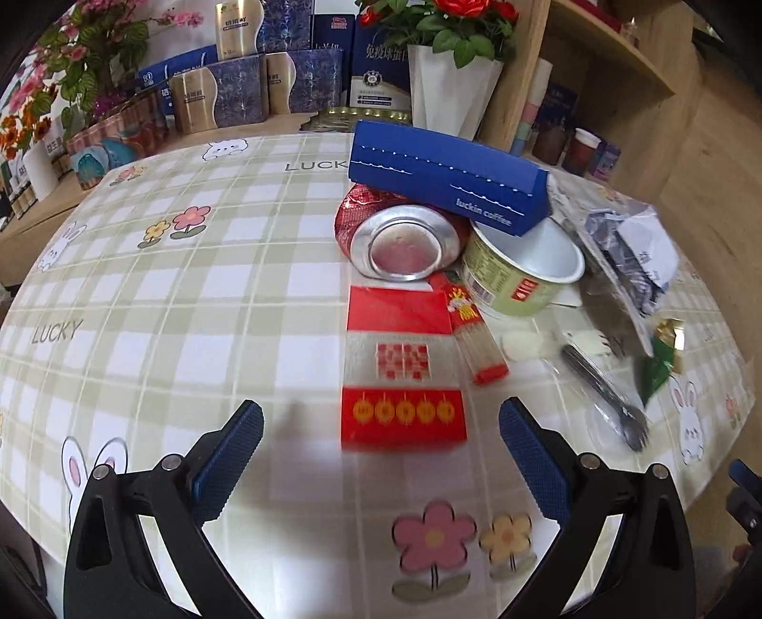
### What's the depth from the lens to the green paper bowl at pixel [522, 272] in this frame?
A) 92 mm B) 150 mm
B

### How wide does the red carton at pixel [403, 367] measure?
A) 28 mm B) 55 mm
B

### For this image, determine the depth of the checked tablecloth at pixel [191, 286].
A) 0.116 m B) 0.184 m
B

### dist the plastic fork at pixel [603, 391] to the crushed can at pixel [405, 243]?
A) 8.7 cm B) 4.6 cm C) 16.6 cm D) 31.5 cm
C

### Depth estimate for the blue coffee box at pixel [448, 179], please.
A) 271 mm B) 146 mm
B

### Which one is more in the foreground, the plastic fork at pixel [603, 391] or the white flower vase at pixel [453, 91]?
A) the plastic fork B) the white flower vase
A

